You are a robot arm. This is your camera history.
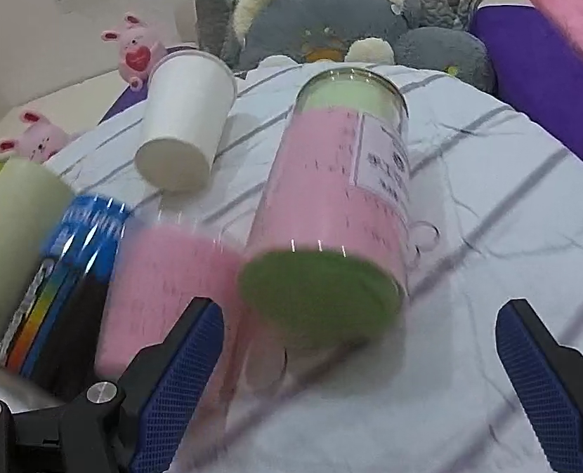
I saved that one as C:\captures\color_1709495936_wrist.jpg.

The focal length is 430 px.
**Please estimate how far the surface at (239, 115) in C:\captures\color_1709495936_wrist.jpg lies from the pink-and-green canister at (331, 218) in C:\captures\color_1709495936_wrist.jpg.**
21.8 cm

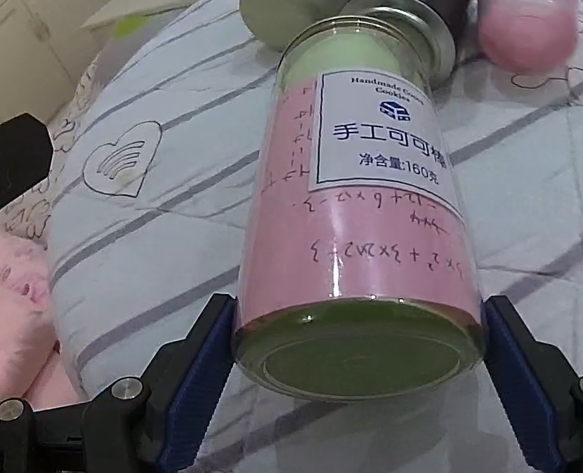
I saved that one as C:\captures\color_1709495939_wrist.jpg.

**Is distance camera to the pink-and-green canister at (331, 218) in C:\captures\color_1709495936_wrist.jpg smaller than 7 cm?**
No

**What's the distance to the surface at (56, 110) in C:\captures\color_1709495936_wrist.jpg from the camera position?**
126.7 cm

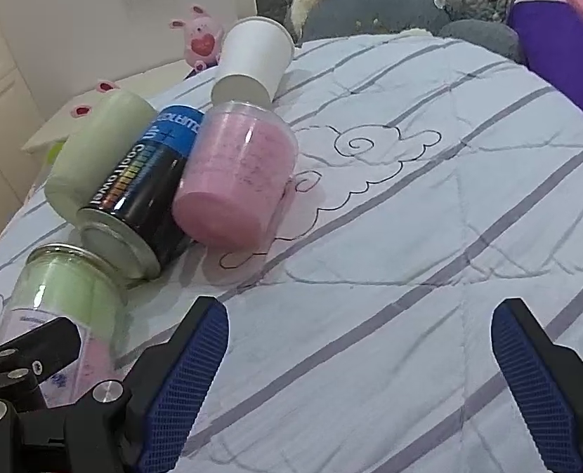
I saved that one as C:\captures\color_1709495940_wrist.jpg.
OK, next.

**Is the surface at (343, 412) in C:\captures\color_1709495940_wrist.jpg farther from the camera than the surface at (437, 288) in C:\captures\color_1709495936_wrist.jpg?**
No

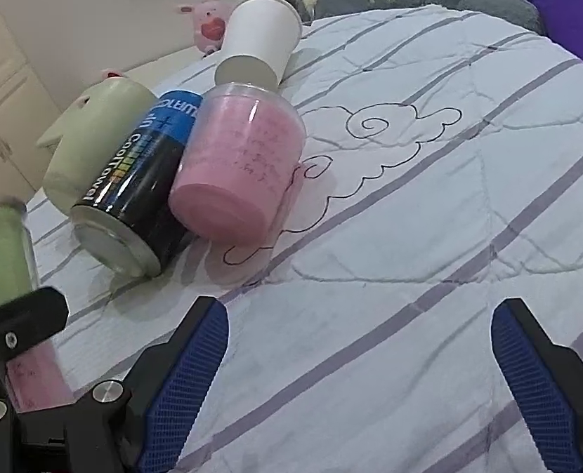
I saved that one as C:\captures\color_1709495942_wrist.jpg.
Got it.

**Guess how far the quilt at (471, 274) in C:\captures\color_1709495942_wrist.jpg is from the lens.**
16.3 cm

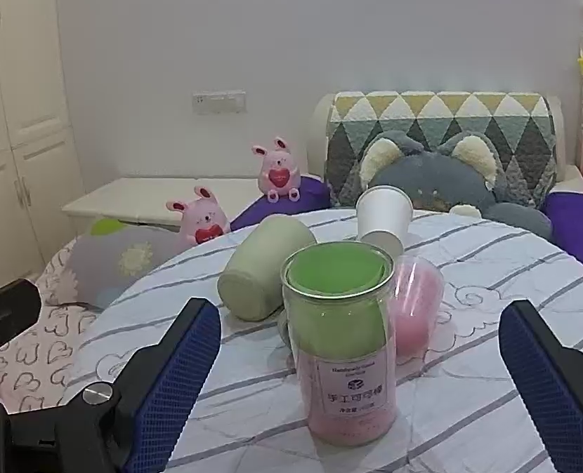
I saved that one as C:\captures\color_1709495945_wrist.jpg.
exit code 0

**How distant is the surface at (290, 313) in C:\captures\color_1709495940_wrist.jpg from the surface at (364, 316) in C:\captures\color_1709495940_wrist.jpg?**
3.7 cm

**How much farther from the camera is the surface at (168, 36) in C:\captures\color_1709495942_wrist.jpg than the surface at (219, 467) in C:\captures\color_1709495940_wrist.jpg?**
125.7 cm

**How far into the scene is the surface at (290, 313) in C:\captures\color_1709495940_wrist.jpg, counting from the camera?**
20.7 cm

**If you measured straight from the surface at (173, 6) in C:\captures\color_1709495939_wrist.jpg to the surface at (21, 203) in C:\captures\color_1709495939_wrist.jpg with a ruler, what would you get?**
73.9 cm

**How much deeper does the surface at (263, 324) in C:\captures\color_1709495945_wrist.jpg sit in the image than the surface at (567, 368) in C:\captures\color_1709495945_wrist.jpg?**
34.5 cm

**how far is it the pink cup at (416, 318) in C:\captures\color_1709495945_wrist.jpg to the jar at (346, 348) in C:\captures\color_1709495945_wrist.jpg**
11.5 cm

